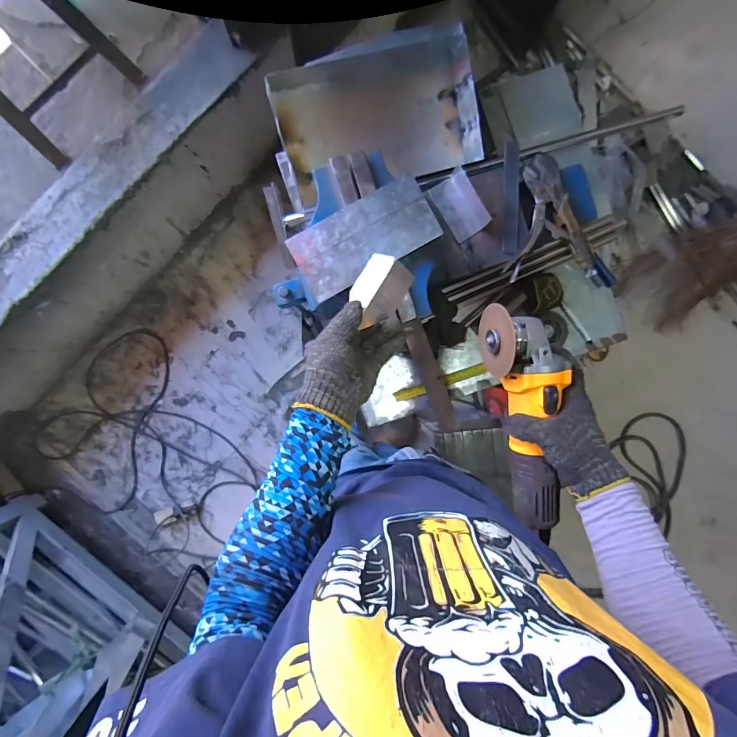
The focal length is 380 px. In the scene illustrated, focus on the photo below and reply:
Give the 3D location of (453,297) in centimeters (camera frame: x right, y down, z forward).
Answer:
(17.4, -14.5, 77.1)

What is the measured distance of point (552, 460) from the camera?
0.43 m

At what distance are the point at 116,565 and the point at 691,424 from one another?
214.2 centimetres

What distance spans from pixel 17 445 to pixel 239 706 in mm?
1481

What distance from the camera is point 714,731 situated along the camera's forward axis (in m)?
0.19

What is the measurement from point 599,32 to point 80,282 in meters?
1.74

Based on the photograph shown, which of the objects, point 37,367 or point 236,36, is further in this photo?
point 37,367

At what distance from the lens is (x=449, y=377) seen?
2.639 feet

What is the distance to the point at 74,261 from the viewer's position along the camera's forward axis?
954mm

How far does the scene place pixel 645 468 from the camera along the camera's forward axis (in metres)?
1.38

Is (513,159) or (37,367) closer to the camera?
(513,159)

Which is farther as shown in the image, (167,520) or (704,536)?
(704,536)

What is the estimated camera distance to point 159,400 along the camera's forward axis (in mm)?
1289

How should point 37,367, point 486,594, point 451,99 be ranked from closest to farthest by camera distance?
point 486,594, point 451,99, point 37,367

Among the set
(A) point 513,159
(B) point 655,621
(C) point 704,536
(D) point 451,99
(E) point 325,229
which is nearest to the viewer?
(B) point 655,621

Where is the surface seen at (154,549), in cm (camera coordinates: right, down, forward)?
(-71.2, 60.4, 126.1)

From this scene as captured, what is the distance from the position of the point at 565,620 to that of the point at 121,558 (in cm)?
144.3

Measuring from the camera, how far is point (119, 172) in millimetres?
911

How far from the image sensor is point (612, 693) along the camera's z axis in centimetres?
20.5

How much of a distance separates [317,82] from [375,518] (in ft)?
2.44

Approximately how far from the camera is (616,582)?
0.39 m

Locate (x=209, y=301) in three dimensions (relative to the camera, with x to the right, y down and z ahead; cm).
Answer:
(-53.9, -22.7, 128.0)

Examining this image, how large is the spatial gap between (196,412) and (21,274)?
0.59m
